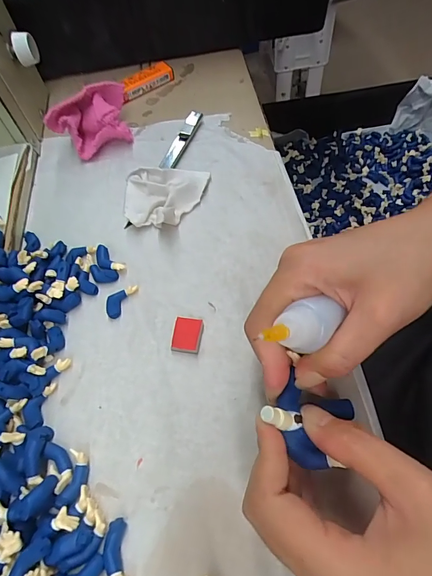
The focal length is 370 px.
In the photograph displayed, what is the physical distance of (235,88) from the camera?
383mm

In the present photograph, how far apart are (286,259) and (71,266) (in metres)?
0.173

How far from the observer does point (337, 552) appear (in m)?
0.127

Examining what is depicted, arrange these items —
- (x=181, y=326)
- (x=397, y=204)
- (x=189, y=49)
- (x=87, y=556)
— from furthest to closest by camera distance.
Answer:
(x=397, y=204) > (x=189, y=49) > (x=181, y=326) > (x=87, y=556)

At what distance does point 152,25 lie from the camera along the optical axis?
1.230 feet

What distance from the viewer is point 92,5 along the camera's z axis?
14.01 inches

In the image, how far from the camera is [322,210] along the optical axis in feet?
1.915

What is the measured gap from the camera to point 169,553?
185mm

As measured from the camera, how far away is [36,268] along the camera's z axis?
0.264 m

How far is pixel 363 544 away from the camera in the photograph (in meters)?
0.128

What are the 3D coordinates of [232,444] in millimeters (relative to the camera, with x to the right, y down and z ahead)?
(10, 88, 209)

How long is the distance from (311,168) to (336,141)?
0.232 ft

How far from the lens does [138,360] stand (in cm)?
24.0

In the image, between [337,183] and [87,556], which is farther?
[337,183]

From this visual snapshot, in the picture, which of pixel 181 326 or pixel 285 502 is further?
pixel 181 326

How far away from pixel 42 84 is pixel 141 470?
1.264ft

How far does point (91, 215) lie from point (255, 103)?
19.5cm

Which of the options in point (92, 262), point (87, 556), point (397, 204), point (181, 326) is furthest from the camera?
point (397, 204)

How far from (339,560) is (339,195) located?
546 millimetres

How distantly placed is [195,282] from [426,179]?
49.5cm

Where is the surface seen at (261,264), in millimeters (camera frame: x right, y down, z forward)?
(33, -17, 266)

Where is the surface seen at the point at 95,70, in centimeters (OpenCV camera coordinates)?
(-13.4, -24.2, 41.1)

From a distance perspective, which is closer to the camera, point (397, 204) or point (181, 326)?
point (181, 326)
